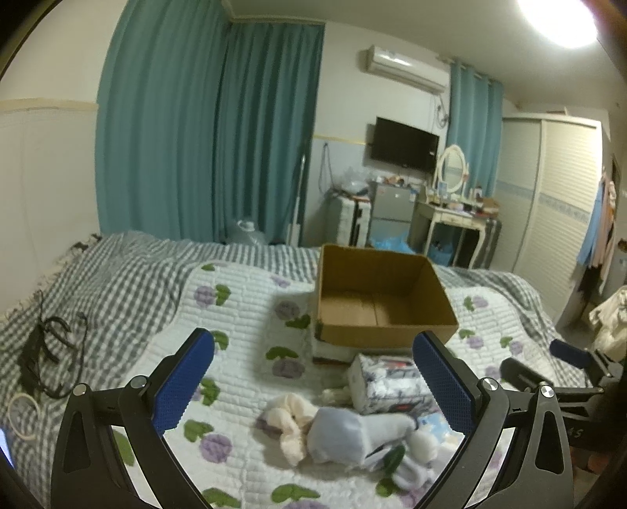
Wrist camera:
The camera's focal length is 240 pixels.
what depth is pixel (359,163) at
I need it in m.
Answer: 2.063 metres, roughly.
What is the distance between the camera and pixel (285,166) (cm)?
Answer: Approximately 209.5 centimetres.
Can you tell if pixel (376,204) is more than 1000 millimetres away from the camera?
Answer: Yep
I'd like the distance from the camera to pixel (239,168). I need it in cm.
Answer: That's 202.8 centimetres.
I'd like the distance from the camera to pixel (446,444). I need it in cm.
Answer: It's about 20.1 centimetres away.
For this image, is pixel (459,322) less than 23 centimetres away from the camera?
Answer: Nope
